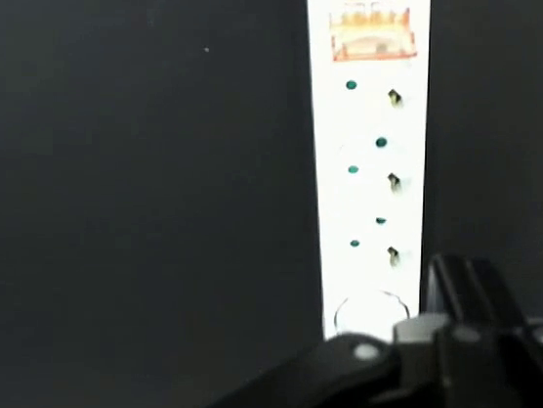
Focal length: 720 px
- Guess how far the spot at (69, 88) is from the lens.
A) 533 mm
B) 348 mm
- B
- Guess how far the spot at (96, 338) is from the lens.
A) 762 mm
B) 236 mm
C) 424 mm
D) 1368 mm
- C
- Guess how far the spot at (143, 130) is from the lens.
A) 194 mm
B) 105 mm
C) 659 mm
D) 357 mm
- D
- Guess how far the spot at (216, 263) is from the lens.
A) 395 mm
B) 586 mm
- A
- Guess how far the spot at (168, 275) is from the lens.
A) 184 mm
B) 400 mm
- B
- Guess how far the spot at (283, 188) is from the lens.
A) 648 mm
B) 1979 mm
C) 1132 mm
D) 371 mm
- D
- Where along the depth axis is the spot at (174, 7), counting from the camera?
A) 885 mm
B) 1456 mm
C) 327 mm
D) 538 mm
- C
